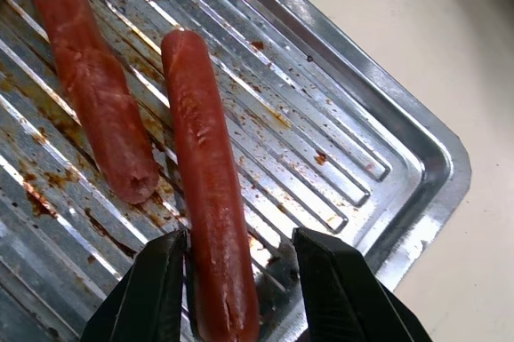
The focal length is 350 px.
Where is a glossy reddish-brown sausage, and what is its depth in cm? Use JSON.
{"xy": [209, 189], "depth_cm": 10.1}
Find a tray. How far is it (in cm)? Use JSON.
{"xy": [407, 189], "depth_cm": 13.1}
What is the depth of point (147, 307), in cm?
6.4
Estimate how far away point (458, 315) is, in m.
0.13
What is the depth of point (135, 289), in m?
0.07
